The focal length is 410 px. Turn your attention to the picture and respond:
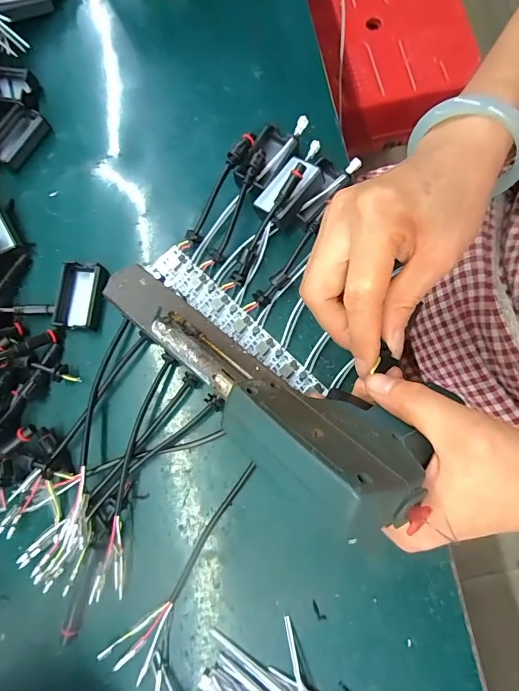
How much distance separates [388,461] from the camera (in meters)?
0.17

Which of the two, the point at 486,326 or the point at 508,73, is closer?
the point at 508,73

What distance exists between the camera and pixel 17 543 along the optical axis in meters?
0.29

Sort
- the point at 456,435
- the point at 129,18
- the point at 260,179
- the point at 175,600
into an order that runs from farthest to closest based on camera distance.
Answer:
1. the point at 129,18
2. the point at 260,179
3. the point at 175,600
4. the point at 456,435

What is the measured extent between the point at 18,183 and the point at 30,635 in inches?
13.44

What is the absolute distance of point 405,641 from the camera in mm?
259

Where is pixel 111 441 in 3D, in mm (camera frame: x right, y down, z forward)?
(-109, 72, 304)

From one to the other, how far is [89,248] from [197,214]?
0.300 feet

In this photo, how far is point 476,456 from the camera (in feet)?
0.58

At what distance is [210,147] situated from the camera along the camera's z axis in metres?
0.34

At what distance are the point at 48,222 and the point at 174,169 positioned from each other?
4.43 inches

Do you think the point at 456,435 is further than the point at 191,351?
No

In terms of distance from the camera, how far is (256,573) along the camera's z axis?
275 millimetres

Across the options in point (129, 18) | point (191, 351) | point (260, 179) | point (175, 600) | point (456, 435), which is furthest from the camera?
point (129, 18)

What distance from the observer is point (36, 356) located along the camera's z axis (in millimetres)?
306

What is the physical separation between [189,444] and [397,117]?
612 millimetres

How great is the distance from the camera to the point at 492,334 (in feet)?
1.06

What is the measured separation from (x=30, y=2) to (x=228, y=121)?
203mm

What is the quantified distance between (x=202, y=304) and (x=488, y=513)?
0.23 m

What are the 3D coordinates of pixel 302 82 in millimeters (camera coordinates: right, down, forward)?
(36, -219, 340)

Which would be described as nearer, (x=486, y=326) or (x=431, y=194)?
(x=431, y=194)

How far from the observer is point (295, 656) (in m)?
0.26

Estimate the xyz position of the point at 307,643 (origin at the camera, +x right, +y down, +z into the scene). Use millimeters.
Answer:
(31, 194, 262)
